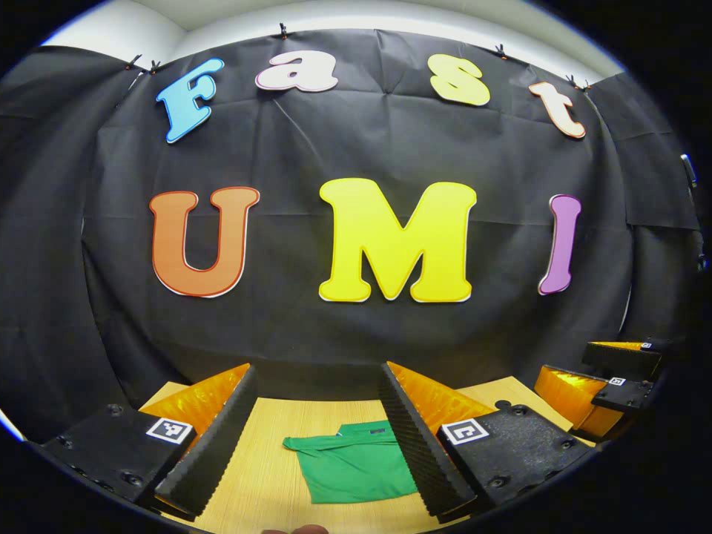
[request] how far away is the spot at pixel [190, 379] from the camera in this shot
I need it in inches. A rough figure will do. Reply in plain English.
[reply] Roughly 15in.
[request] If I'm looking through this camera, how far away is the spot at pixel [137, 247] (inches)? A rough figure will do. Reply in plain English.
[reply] The camera is 12in from the spot at pixel [137, 247].
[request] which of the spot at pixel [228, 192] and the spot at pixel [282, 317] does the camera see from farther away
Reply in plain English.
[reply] The spot at pixel [282, 317], it's more distant.
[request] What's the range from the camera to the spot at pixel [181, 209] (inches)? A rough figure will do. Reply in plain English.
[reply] It's about 13in away.
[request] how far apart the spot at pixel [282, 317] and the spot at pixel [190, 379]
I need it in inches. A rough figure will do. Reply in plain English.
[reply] The distance is about 12in.
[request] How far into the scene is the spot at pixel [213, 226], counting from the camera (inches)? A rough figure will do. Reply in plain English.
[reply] The depth is 14in.
